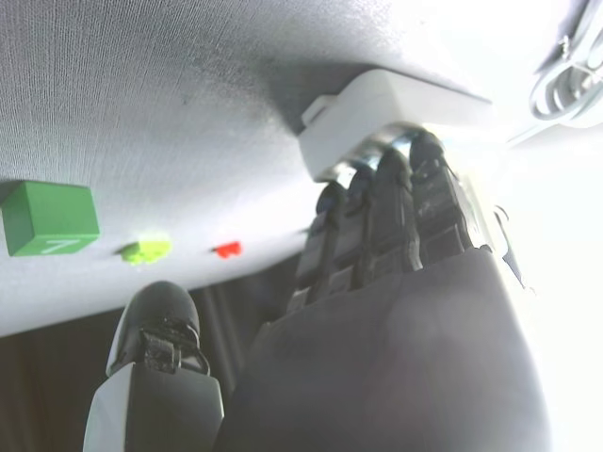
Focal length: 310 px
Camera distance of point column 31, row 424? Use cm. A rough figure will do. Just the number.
49
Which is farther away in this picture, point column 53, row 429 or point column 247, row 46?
point column 53, row 429
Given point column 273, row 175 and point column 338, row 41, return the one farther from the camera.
point column 273, row 175
